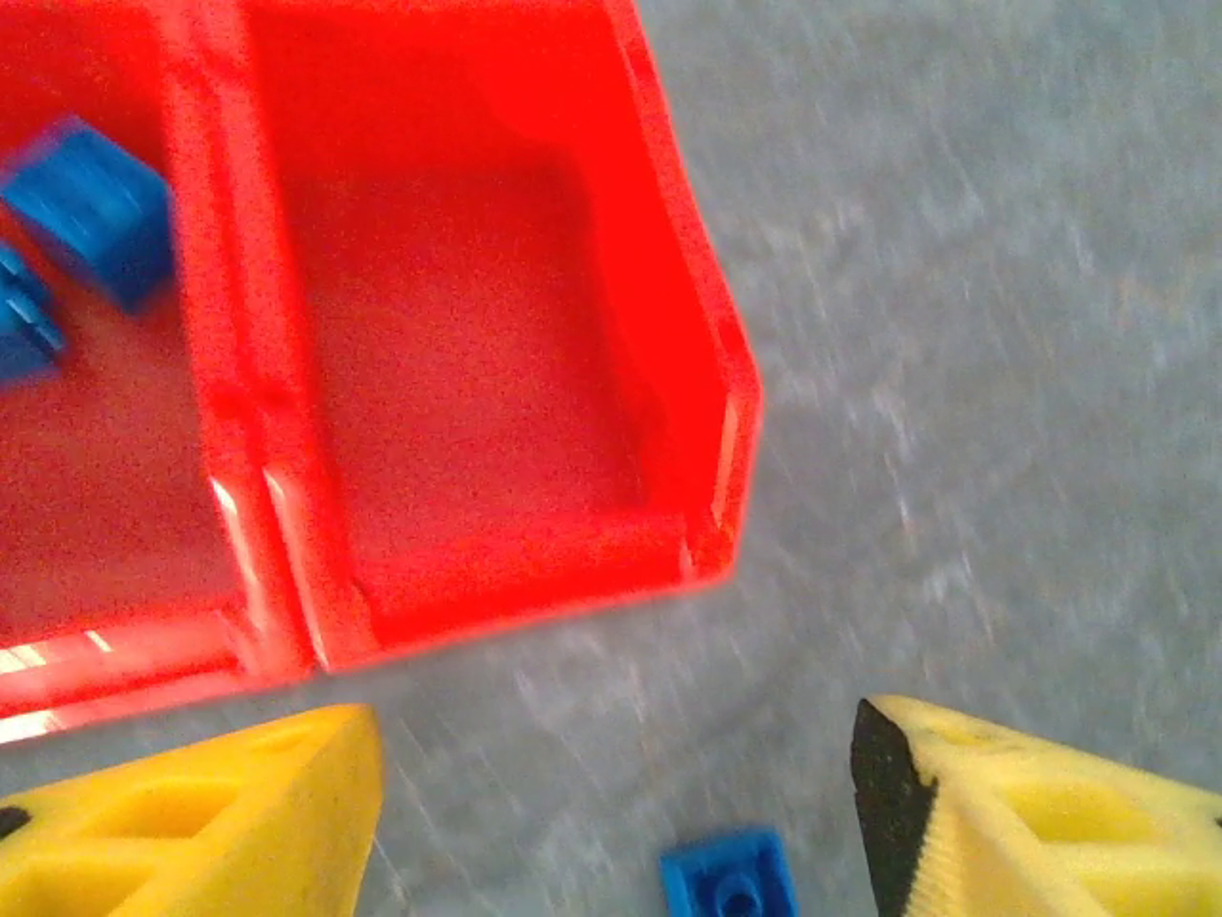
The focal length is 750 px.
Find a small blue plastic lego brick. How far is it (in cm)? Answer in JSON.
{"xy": [736, 874], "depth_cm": 21.2}
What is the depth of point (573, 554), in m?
0.205
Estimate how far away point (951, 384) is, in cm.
30.7
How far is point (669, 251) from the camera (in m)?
0.207
